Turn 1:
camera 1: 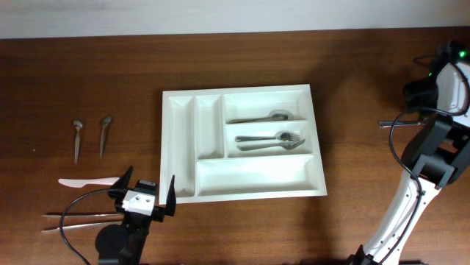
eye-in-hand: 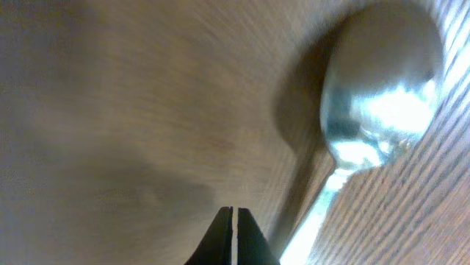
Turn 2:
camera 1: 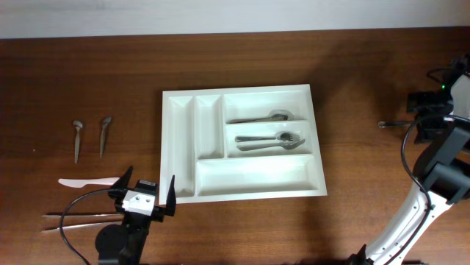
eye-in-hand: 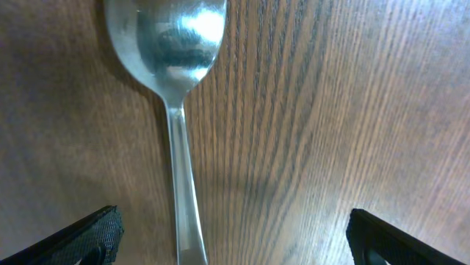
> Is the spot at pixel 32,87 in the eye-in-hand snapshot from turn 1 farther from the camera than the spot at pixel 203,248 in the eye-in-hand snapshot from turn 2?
no
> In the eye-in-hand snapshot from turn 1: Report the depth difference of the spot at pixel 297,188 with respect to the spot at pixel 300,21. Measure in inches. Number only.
0.9
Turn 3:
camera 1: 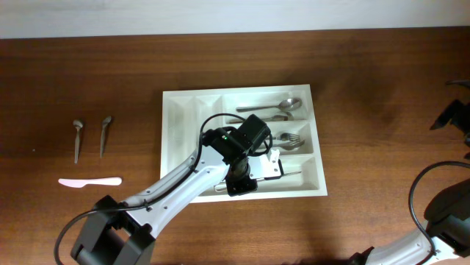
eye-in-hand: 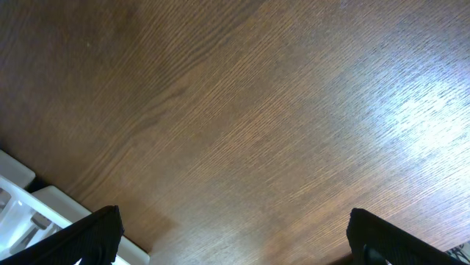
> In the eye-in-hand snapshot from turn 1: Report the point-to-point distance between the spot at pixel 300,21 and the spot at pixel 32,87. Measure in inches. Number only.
4.3
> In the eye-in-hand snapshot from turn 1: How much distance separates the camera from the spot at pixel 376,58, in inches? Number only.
3.4
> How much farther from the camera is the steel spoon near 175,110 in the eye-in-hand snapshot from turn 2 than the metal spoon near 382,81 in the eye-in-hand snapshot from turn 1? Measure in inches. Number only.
0.9
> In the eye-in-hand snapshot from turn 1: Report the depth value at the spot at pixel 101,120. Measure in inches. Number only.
4.0
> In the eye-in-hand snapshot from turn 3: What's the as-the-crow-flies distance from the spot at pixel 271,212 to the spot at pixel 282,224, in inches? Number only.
1.0
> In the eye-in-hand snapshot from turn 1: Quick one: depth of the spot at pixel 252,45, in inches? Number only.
3.6
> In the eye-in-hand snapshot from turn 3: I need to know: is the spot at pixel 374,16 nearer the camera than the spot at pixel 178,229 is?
yes
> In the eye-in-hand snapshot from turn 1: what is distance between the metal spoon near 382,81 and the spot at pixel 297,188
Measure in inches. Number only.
2.2
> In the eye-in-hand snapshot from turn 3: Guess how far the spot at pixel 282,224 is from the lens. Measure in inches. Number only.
12.6
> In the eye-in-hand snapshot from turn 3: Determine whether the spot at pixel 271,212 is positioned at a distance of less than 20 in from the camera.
yes
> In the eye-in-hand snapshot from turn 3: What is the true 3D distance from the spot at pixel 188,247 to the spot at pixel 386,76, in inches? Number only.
13.4
